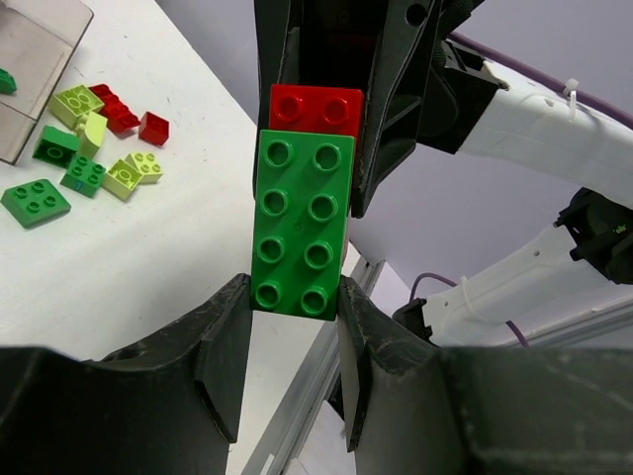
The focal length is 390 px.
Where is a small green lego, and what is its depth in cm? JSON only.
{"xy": [36, 202], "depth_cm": 34.2}
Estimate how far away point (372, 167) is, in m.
0.146
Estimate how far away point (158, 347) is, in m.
0.079
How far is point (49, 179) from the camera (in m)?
0.386
